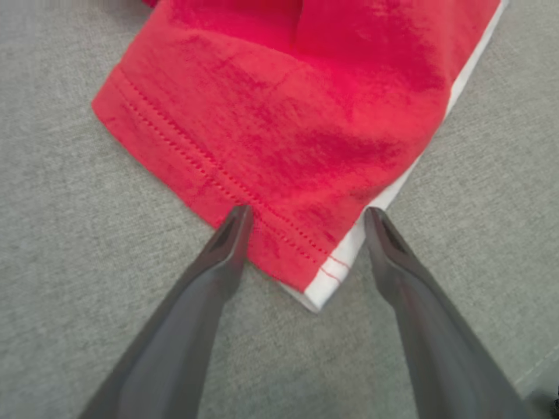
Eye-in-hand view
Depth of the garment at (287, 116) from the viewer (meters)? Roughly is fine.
0.10 meters
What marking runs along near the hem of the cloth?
Two parallel rows of stitching run along near the hem.
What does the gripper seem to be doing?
It seems to be getting ready to grasp the corner of a piece of fabric, perhaps to fold or move it.
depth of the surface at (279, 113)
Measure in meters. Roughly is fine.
0.10 meters
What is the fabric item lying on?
It is lying on a grey surface.
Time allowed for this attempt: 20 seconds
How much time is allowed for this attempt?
The attempt is allowed 20 seconds.
